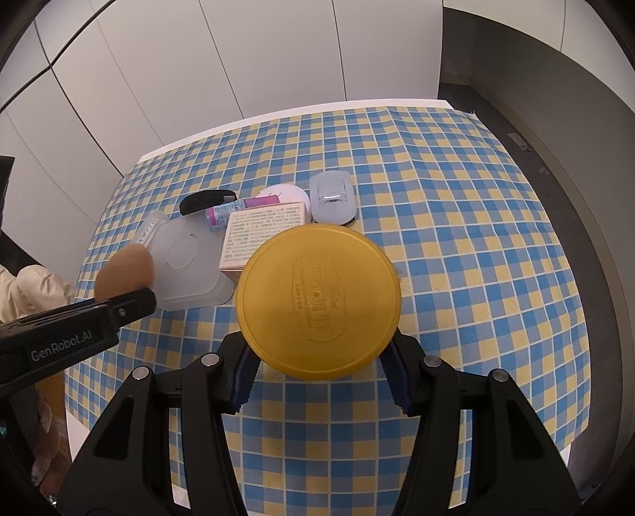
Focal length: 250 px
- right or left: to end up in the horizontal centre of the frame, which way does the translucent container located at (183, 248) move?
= right
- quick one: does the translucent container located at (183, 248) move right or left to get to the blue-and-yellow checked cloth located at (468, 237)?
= right
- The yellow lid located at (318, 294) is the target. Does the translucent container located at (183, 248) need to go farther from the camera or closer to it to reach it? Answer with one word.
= closer
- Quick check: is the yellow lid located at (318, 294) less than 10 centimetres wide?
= yes
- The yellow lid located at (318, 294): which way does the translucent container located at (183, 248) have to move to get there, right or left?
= right
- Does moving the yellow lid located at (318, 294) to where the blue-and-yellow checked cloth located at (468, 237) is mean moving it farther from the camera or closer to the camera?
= farther
